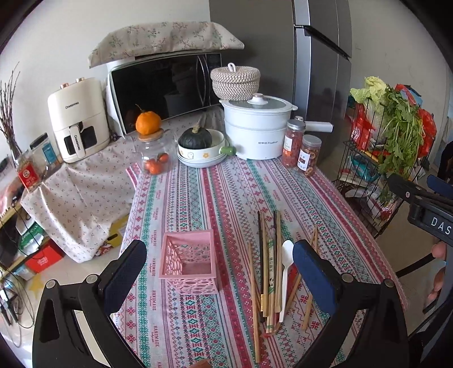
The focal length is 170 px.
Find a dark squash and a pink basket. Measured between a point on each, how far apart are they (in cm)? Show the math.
Dark squash: at (195, 138), depth ≈ 50.1 cm
Pink basket: at (187, 256), depth ≈ 29.4 cm
Difference across the image ≈ 27.5 cm
Depth difference = 50.1 - 29.4 = 20.7 cm
Total distance = √(difference across the image² + depth difference²) = √(27.5² + 20.7²) = 34.4 cm
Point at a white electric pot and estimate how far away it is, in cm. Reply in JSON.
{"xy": [255, 123], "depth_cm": 46.3}
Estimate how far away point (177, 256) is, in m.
0.287
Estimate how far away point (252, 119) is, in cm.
45.7
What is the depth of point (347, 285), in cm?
5.8
